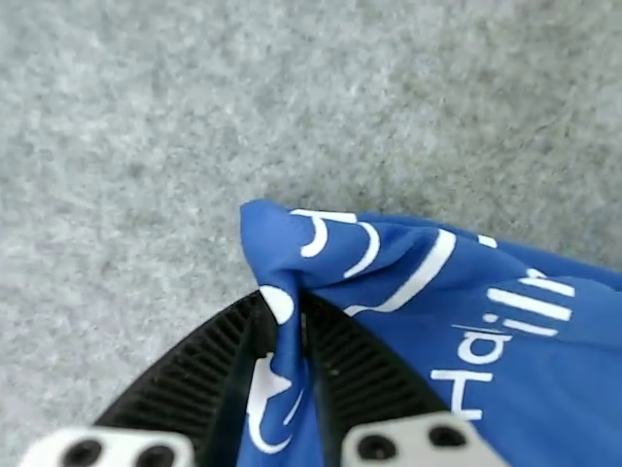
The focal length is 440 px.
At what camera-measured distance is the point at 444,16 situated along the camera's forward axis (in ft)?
0.36

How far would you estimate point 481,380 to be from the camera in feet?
0.43

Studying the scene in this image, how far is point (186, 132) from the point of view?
11.4 centimetres

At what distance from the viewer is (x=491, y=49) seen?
0.11 meters

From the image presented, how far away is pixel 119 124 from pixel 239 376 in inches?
2.72

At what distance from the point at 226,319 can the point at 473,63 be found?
8.9 centimetres

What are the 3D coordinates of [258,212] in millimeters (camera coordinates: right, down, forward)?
(-10, -4, 112)

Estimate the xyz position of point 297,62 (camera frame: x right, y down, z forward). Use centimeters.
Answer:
(0.0, -4.1, 11.1)

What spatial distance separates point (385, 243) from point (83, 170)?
0.265 feet

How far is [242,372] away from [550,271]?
0.09 m

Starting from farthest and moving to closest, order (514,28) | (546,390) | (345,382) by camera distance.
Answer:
(546,390) → (514,28) → (345,382)

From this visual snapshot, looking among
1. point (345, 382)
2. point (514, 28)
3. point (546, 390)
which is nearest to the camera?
point (345, 382)

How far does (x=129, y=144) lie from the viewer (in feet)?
0.38

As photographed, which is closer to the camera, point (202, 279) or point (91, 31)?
point (91, 31)

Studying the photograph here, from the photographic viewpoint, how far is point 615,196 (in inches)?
4.91

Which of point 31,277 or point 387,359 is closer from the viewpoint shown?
point 387,359

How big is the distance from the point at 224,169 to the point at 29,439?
11.0 cm

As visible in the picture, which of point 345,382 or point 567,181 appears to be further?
point 567,181

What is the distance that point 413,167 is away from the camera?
12.0 cm

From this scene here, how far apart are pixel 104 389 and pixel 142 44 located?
0.10 meters

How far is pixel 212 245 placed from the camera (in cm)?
12.3

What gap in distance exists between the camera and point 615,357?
0.417 feet

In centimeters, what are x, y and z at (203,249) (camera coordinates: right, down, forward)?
(-2.7, 0.6, 12.4)
